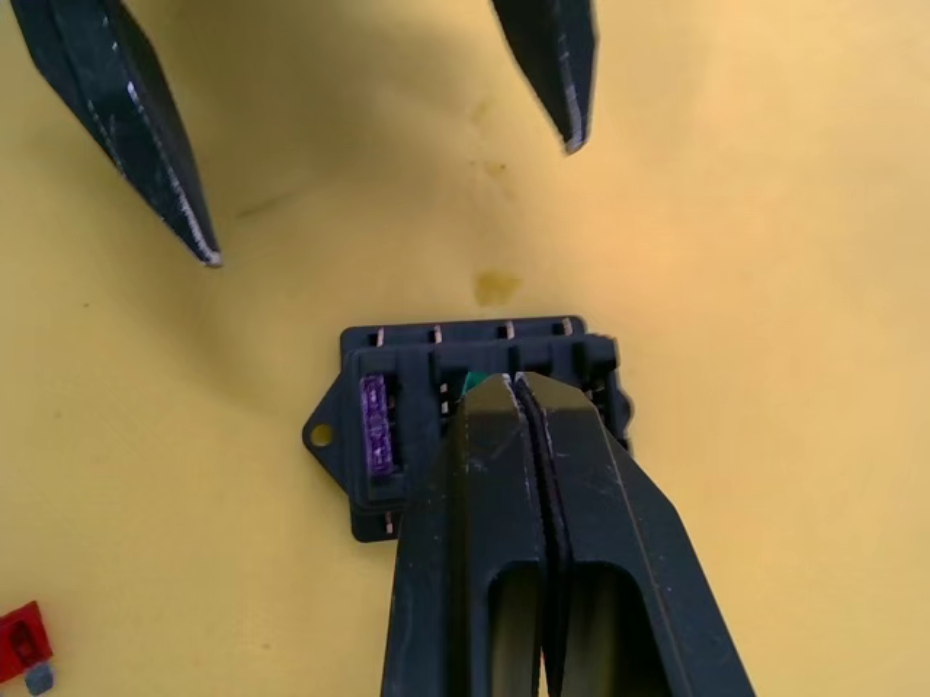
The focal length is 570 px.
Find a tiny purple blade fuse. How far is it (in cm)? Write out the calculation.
Position in the image: (375, 424)
Opposite edges: (372, 375), (381, 474)
Size in pixels = √((381 - 372)² + (474 - 375)²) = 99 px
True size ≈ 2.2 cm
Depth = focal length × true size / size in pixels = 570 × 2.2 / 99 = 12.7 cm
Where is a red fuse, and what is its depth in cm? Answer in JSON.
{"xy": [23, 639], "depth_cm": 11.8}
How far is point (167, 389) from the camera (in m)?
0.134
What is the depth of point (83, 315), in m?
0.131
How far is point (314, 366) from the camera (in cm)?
14.4
